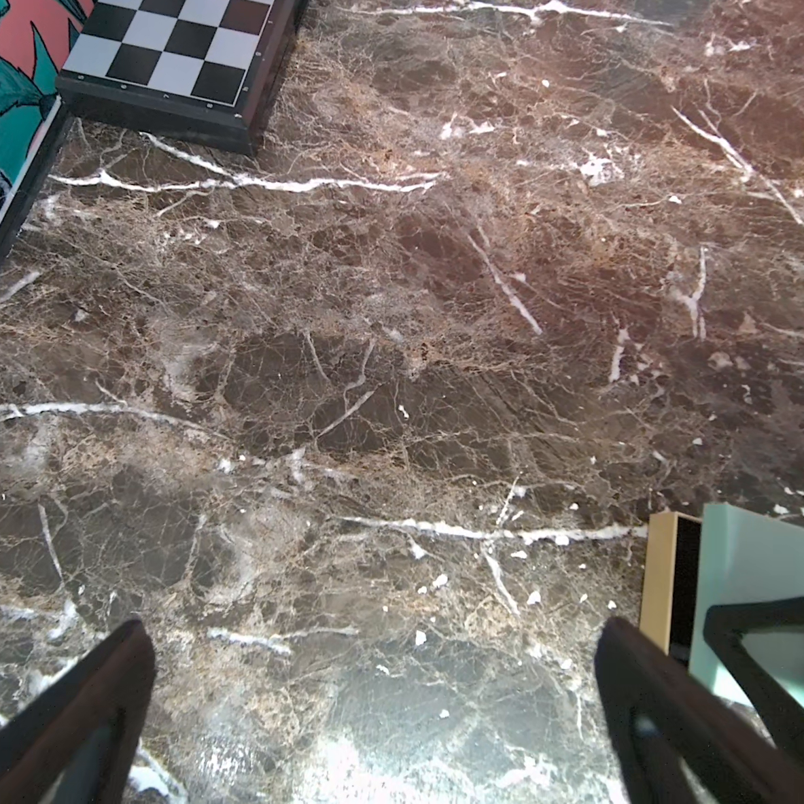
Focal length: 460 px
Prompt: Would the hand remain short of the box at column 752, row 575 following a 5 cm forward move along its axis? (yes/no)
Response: Yes

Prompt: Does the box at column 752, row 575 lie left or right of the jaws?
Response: Right

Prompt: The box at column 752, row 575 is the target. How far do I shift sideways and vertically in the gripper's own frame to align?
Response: 17.8 cm right, 8.2 cm down

